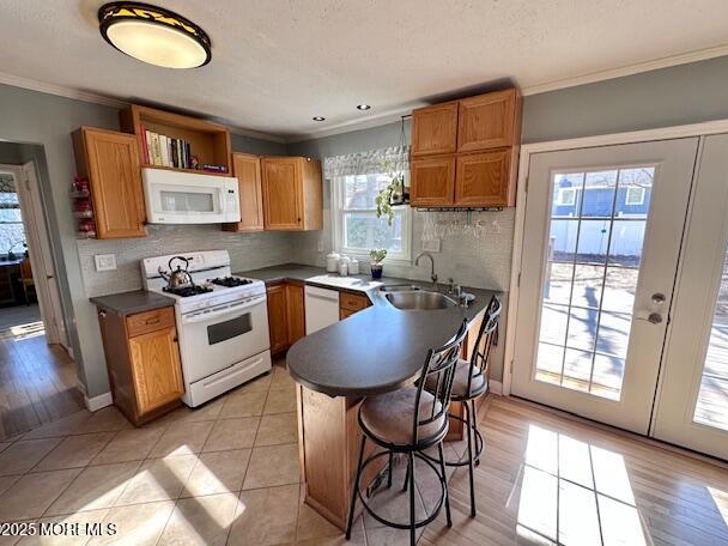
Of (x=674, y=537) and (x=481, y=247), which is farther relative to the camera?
(x=481, y=247)

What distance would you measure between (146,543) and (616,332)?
9.81 feet

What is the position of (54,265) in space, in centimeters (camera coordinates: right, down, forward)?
(-265, -7, 274)

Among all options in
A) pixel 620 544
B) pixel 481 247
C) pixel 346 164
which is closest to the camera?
pixel 620 544

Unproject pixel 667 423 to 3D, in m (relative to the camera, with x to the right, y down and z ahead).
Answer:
(2.00, 0.99, 2.09)

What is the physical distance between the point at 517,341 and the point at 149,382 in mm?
2834

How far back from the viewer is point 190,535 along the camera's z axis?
1.58 metres

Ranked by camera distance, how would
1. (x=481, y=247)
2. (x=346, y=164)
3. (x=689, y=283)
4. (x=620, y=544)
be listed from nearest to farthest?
(x=620, y=544), (x=689, y=283), (x=481, y=247), (x=346, y=164)

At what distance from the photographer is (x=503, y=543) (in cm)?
151

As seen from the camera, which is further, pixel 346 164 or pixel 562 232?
pixel 346 164

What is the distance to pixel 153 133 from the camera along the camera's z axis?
2.54 metres

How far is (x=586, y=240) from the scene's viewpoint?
2.17 meters

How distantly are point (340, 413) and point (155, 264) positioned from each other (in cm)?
227

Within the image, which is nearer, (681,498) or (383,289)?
(681,498)

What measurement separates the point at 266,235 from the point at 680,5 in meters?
3.60

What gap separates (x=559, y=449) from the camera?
207 cm

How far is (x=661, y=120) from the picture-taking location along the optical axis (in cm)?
186

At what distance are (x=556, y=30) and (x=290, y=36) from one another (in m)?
1.29

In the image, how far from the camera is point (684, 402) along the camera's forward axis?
6.63 ft

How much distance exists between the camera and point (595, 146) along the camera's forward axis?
205cm

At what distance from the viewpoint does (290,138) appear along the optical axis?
12.3 ft

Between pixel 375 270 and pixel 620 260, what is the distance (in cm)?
188

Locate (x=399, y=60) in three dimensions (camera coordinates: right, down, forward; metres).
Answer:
(0.20, -1.22, 1.80)
